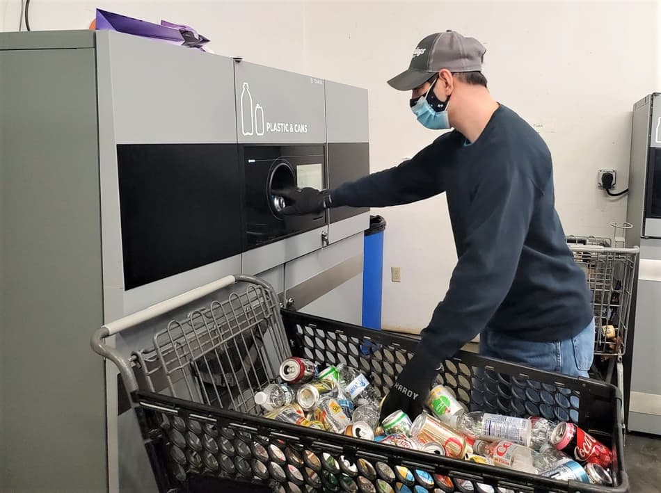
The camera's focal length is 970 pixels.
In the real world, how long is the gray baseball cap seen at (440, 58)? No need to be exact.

0.2 meters.

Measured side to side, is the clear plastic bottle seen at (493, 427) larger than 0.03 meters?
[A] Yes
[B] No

[A] Yes

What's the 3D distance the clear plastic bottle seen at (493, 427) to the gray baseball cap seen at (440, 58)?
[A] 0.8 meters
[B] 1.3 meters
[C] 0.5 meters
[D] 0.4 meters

[A] 0.8 meters

